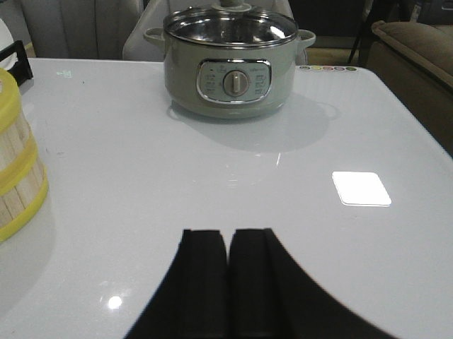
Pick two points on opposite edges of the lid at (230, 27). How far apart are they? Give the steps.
Actual size ≈ 22.8 cm
Opposite edges: (164, 29), (296, 26)
Size in the image = √((296 - 164)² + (29 - 26)²) = 132 px
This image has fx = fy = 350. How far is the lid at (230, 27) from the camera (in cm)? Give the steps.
Distance from the camera = focal length · actual size / size in the image = 350 · 22.8 / 132 = 60.5 cm
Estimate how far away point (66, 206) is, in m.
0.435
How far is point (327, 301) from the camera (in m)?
0.078
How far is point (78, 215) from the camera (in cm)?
42.4
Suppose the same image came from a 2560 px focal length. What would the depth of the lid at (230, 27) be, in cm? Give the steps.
Distance from the camera = focal length · actual size / size in the image = 2560 · 22.8 / 132 = 442.2 cm
